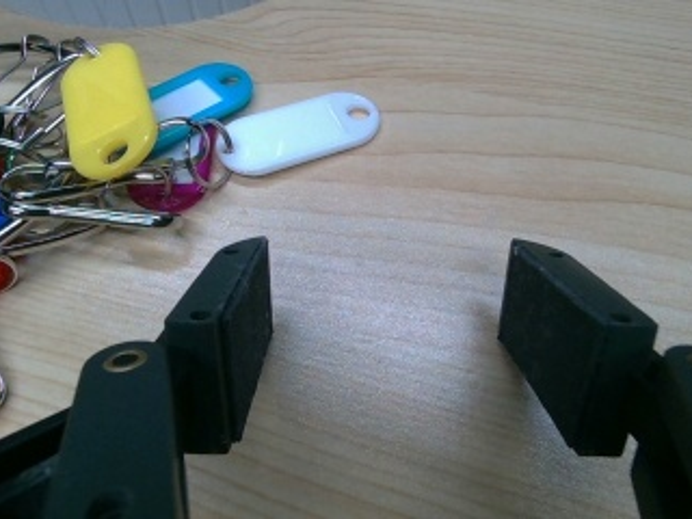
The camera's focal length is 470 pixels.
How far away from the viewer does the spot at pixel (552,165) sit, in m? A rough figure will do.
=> The depth is 0.13 m.
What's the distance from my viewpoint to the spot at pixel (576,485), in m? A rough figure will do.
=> Close to 0.09 m.
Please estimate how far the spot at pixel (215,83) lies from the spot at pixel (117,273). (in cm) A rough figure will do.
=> Roughly 6 cm.
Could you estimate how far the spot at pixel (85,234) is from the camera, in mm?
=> Around 117 mm.
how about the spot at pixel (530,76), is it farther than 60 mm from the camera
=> yep
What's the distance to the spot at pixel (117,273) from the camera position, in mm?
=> Roughly 115 mm.
